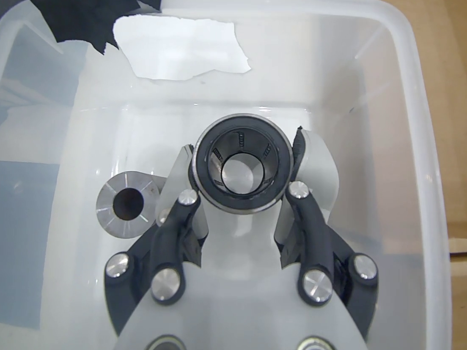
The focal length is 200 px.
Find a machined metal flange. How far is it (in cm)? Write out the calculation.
Position in the image: (109, 194)
Edge pixels: (119, 237), (135, 171)
Size in pixels = sqrt((135 - 119)**2 + (237 - 171)**2) = 68 px
Real size ~ 3.8 cm
Distance from the camera = focal length * real size / size in pixels = 200 * 3.8 / 68 = 11.2 cm
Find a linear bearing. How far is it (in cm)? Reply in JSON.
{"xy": [204, 160], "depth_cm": 10.6}
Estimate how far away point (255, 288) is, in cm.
5.7
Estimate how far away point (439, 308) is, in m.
0.064
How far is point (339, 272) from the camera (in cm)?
6.9
